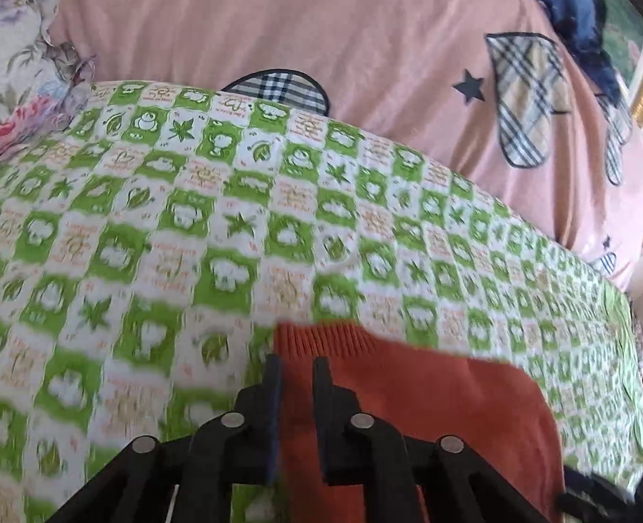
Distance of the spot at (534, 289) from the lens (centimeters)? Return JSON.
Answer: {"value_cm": 35.1}
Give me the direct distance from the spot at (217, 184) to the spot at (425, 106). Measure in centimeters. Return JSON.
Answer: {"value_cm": 24.9}
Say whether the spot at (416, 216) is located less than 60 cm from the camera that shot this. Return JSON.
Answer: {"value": true}
